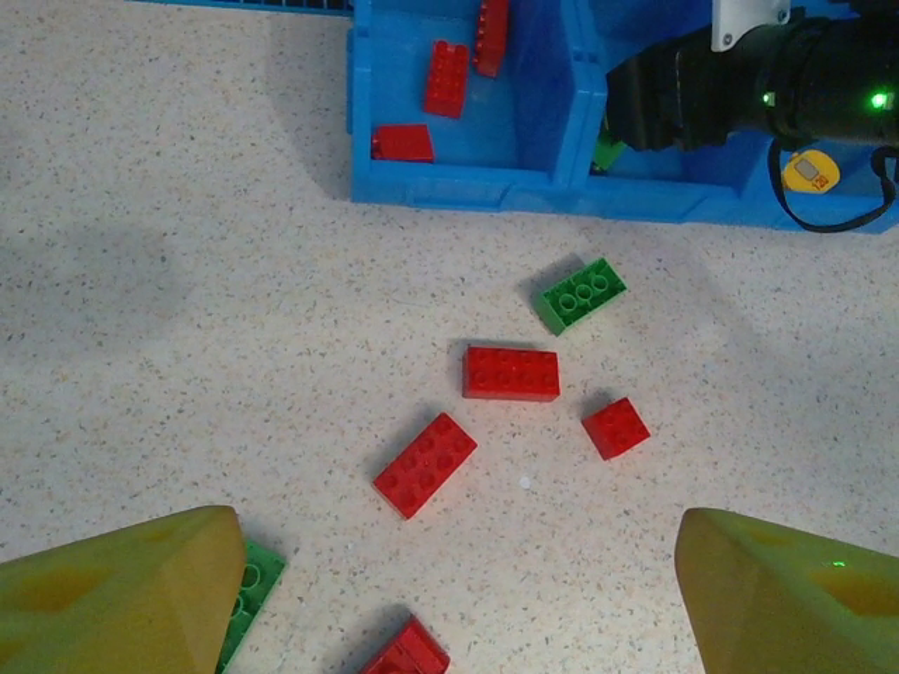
Reading the image from its right edge, does the green brick at (587, 288) come later than the red lego at (426, 464)? Return JSON.
Answer:
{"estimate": "no"}
Which of the red lego at (426, 464) or the green brick at (587, 288) has the larger y coordinate if y increases upward in the image? Return JSON.
Answer:
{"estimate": "the green brick"}
Does moving the red lego at (426, 464) leftward, as the camera sees it, eat into the gap between it and the green brick at (587, 288)? Return JSON.
Answer:
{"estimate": "no"}
If you swept your eyes up from the bottom edge of the picture, which of the red lego at (426, 464) or the green brick at (587, 288) would you come to first? Return JSON.
Answer:
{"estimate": "the red lego"}
